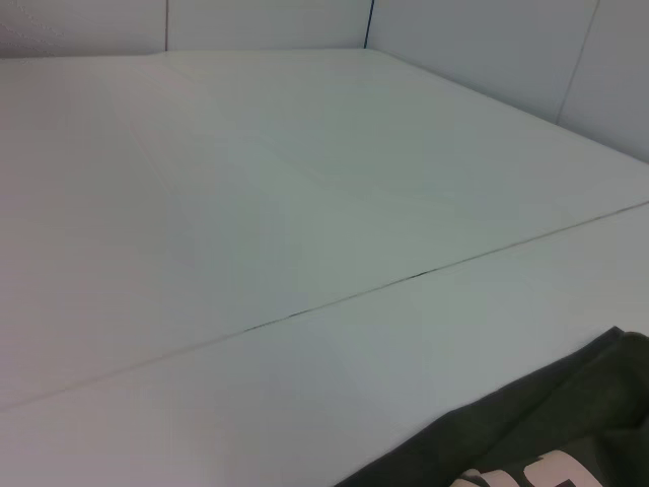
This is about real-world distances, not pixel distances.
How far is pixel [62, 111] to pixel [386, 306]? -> 15.7 inches.
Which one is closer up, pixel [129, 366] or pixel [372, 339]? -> Pixel [129, 366].
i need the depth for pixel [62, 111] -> 24.0 inches.
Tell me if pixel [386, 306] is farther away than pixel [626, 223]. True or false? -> False.
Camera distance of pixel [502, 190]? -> 23.8 inches.
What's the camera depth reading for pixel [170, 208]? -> 18.6 inches.
